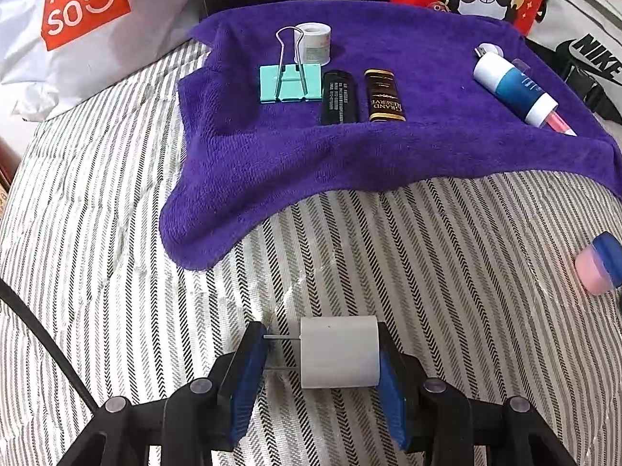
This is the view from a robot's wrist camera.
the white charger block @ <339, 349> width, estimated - 3 cm
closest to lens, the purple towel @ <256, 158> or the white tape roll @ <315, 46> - the purple towel
